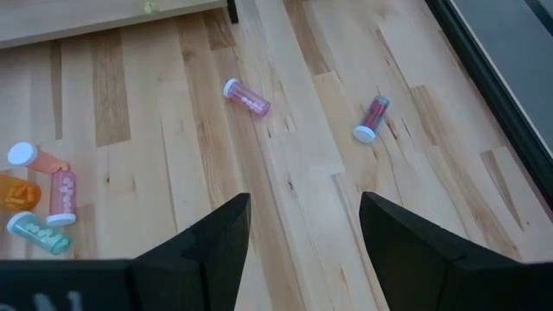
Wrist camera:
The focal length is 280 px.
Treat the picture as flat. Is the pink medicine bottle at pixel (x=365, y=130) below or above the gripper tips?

In the picture, the pink medicine bottle at pixel (x=365, y=130) is above the gripper tips.

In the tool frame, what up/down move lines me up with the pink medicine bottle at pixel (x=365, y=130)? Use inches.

Move 1.4 inches down.

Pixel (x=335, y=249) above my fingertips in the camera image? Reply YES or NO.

NO.

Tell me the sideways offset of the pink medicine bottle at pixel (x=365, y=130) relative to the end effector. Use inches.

Around 3.8 inches to the right.

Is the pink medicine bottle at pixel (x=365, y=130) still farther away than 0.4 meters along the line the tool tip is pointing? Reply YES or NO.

NO

